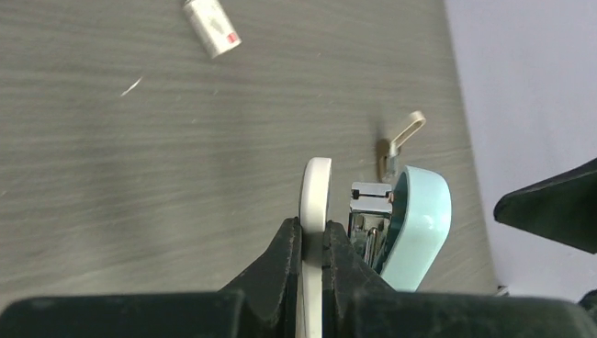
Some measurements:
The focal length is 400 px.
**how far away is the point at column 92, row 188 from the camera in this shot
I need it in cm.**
roughly 31.3 centimetres

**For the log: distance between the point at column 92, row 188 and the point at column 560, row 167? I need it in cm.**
roughly 75.6 centimetres

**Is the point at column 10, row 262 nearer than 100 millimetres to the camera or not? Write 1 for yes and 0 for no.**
0

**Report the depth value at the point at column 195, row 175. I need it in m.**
roughly 0.374 metres

